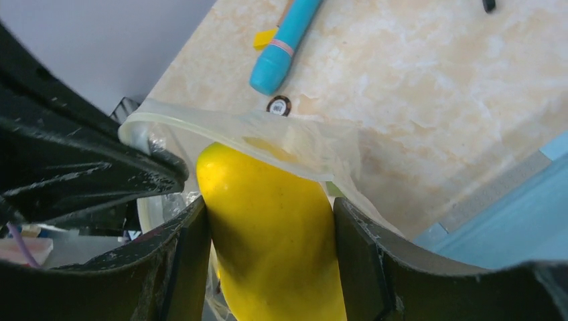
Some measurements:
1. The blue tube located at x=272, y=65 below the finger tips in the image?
No.
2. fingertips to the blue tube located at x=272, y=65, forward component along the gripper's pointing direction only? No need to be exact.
Still 27 centimeters.
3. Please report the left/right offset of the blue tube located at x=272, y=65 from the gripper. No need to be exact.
Estimate: 1 centimeter left.
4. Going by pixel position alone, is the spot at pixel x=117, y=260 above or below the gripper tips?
In the photo, the spot at pixel x=117, y=260 is below the gripper tips.
